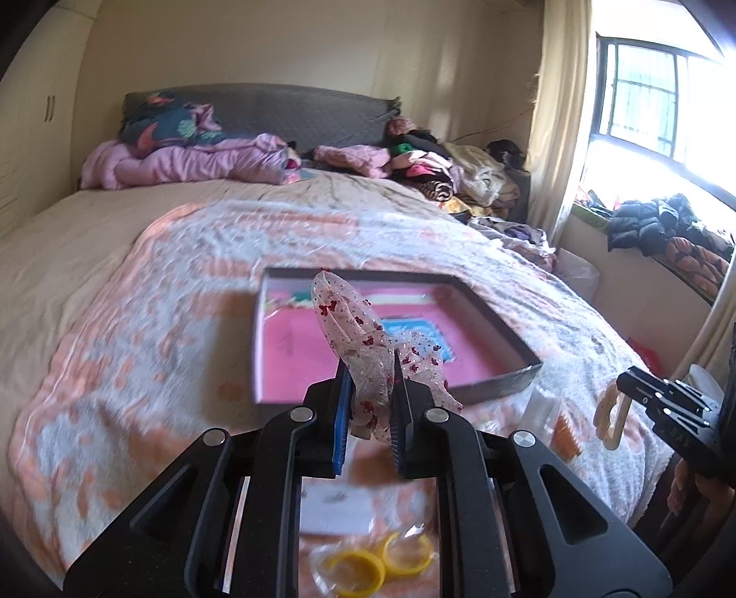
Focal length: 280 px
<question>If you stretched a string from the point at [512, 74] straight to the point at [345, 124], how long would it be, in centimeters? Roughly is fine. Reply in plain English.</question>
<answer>The direct distance between the point at [512, 74] and the point at [345, 124] works out to 156 centimeters.</answer>
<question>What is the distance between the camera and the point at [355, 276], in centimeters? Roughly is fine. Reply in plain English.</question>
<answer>Along the camera's viewing axis, the point at [355, 276] is 41 centimeters out.</answer>
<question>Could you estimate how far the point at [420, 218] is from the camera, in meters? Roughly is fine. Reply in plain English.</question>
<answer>The estimated depth of the point at [420, 218] from the camera is 0.93 meters.</answer>
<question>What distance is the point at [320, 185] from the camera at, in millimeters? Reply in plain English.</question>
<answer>The point at [320, 185] sits 1208 millimeters from the camera.</answer>
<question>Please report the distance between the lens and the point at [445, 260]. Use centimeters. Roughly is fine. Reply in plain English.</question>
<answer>Relative to the camera, the point at [445, 260] sits at a depth of 61 centimeters.</answer>
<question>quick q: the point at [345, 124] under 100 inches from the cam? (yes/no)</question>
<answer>Yes</answer>
